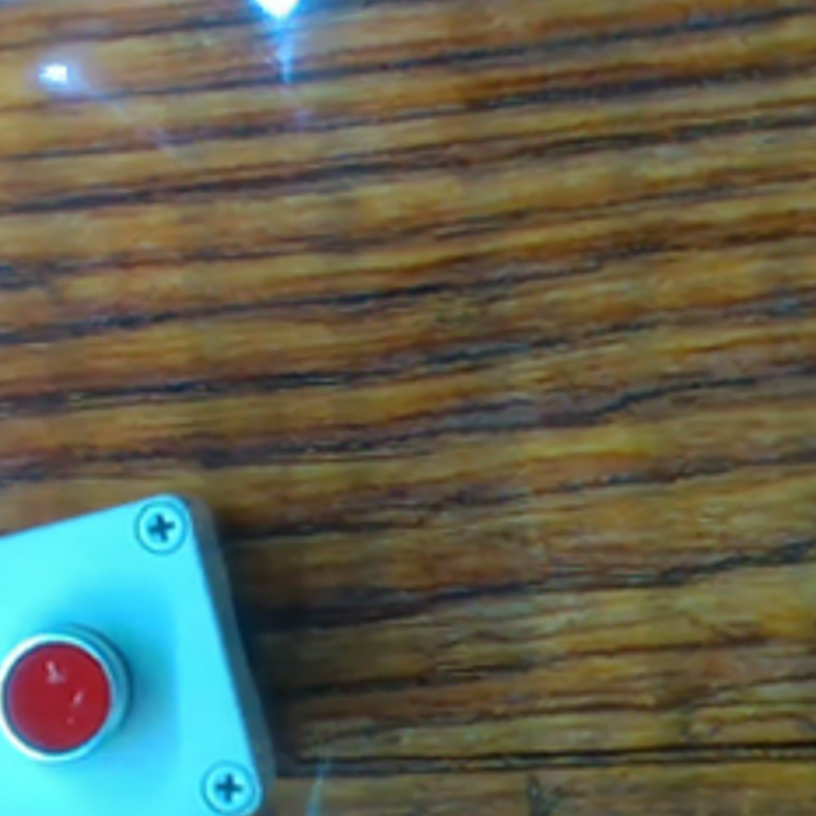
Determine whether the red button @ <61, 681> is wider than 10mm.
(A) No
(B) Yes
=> B
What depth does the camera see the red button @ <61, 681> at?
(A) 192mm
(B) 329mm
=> B
